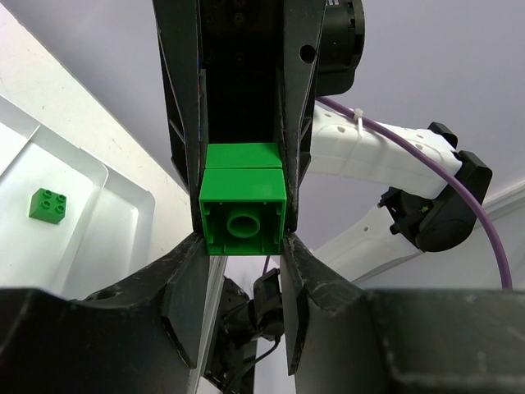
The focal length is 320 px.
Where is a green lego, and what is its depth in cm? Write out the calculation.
Location: (47, 204)
Opposite edges: (44, 221), (52, 192)
Size in the image = sqrt((52 - 44)**2 + (221 - 192)**2) = 30 px
Actual size ~ 3.6 cm
Depth = focal length * actual size / size in the image = 320 * 3.6 / 30 = 38.4 cm
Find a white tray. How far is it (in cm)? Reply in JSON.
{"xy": [71, 258], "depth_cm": 38.6}
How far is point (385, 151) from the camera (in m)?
0.309
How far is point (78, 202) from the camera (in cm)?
43.8
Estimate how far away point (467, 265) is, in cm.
72.9
